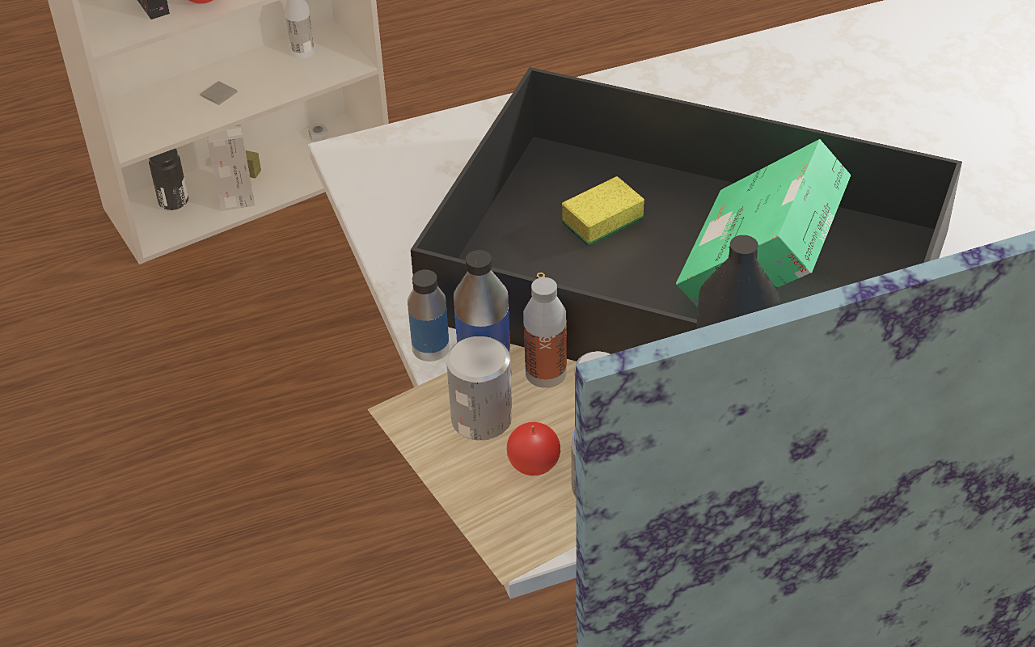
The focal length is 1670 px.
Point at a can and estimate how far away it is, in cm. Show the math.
Location: (479, 387)
Endpoints: (477, 336), (481, 440)
Apparent span = √((481 - 477)² + (440 - 336)²) = 104 px
Real span ≈ 12.6 cm
Depth = focal length × real span / apparent span = 1670 × 12.6 / 104 = 202.3 cm
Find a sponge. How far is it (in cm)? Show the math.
Location: (602, 211)
Endpoints: (568, 227), (637, 193)
Apparent span = √((637 - 568)² + (227 - 193)²) = 77 px
Real span ≈ 10.4 cm
Depth = focal length × real span / apparent span = 1670 × 10.4 / 77 = 225.6 cm
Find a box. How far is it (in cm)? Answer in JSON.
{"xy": [773, 216], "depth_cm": 203.9}
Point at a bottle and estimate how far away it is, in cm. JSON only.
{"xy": [428, 318], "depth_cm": 203.7}
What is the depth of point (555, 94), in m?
2.328
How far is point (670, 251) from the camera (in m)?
2.218
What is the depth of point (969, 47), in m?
2.526
